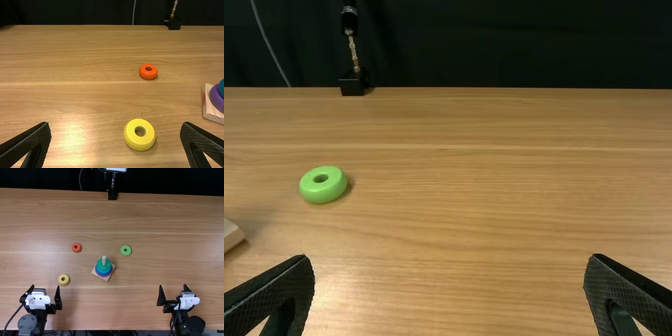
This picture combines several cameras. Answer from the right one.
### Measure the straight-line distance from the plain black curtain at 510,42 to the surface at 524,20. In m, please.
0.051 meters

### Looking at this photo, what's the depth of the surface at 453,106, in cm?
52.6 centimeters

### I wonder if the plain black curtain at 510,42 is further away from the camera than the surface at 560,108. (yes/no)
yes

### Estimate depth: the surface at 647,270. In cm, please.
25.2 centimeters

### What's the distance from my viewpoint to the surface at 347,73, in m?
0.591 meters

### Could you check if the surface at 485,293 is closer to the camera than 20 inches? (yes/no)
yes

